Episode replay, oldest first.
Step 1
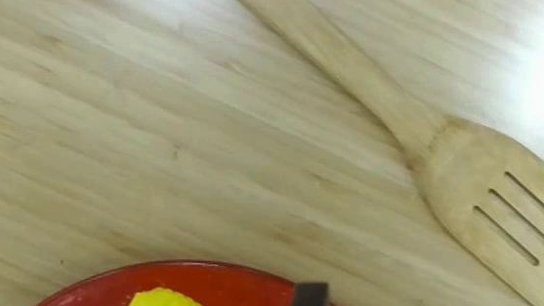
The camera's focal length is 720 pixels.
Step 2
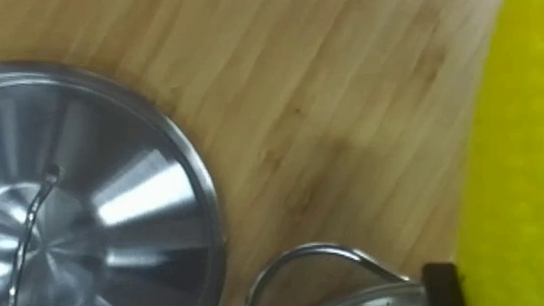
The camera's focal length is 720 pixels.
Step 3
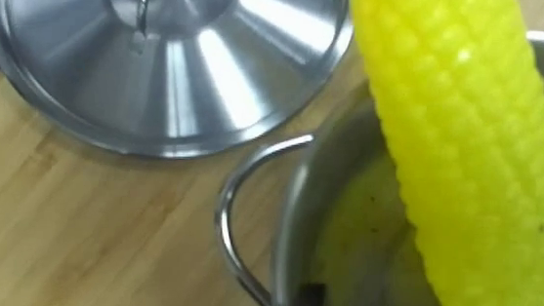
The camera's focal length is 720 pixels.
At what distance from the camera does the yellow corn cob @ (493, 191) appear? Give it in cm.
The depth is 15.0 centimetres.
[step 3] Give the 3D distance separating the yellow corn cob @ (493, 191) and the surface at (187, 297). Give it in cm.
roughly 11.2 centimetres
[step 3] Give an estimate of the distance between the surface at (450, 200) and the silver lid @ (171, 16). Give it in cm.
12.7 centimetres
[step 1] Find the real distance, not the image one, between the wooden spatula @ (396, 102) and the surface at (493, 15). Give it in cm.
Somewhere around 6.5 centimetres.
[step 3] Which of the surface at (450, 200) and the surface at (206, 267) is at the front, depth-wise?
The surface at (450, 200) is closer.
